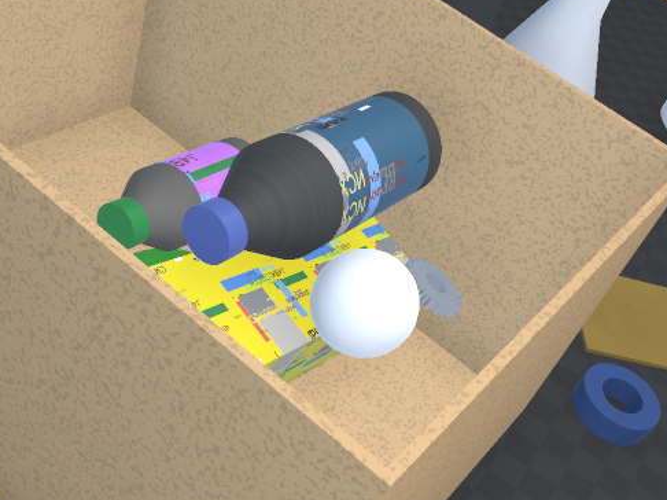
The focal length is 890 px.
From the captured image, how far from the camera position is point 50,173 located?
2.127 ft

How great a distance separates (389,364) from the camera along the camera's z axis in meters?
0.606

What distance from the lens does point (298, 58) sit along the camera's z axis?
0.608m

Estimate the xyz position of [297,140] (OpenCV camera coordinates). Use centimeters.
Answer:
(-1.8, -5.5, 45.3)

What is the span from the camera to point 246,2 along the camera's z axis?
2.022 ft

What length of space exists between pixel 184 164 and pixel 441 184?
16.4 cm

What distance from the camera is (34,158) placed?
0.655 m

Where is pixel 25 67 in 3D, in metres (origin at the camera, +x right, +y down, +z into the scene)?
(-0.210, -0.124, 0.619)

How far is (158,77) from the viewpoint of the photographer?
701mm

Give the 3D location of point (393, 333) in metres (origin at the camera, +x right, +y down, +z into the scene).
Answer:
(0.030, 0.041, 0.439)

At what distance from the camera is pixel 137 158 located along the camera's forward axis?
27.13 inches

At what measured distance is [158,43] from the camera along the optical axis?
2.249ft

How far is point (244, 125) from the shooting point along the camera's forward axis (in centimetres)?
66.4
